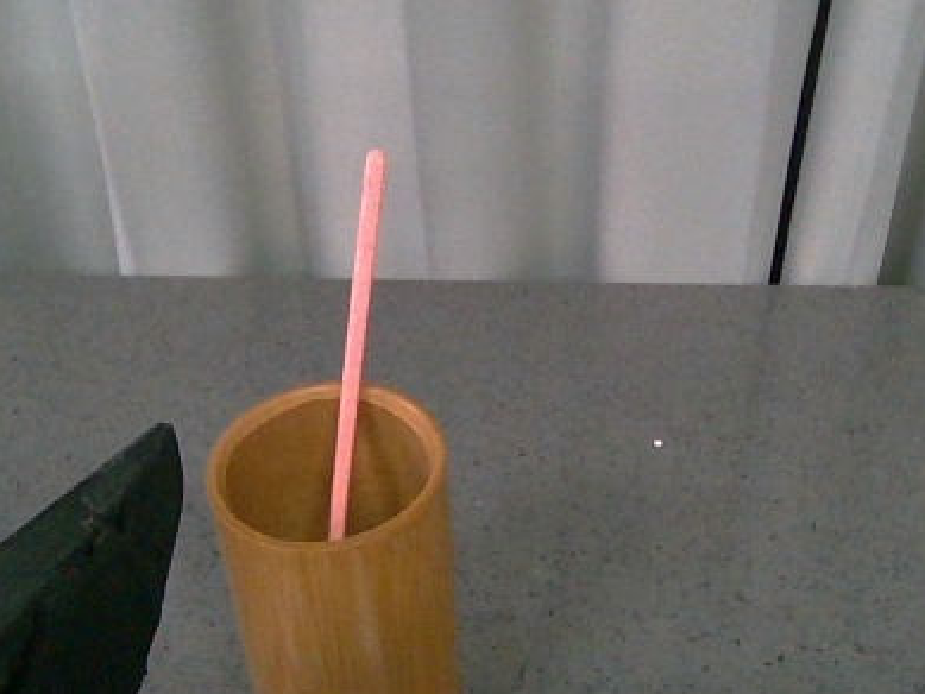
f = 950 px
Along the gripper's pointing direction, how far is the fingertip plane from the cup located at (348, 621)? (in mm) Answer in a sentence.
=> The along-axis distance from the fingertips to the cup located at (348, 621) works out to 123 mm.
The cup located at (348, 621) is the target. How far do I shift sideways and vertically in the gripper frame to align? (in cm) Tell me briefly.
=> It's 4.8 cm left and 18.5 cm down.
